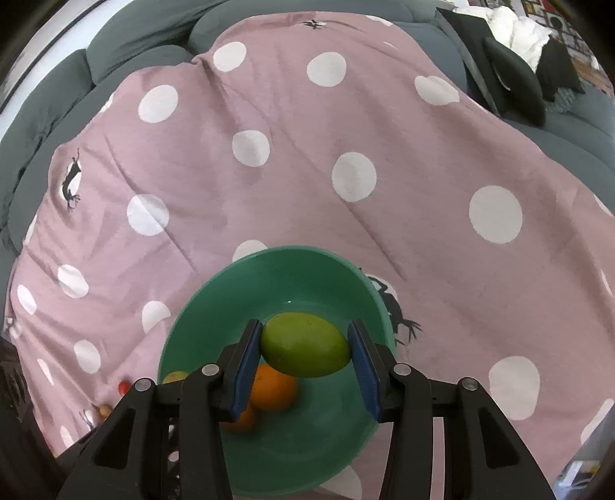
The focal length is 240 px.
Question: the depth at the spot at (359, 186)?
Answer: Roughly 11.8 in from the viewpoint.

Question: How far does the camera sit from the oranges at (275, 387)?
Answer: Around 6.8 in.

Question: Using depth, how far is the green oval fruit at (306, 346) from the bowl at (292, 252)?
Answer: About 4.7 in.

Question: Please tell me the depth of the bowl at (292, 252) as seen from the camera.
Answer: Roughly 8.3 in from the viewpoint.

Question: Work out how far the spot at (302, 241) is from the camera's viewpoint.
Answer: Somewhere near 13.4 in.

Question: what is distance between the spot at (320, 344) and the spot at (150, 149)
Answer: Approximately 13.8 in.

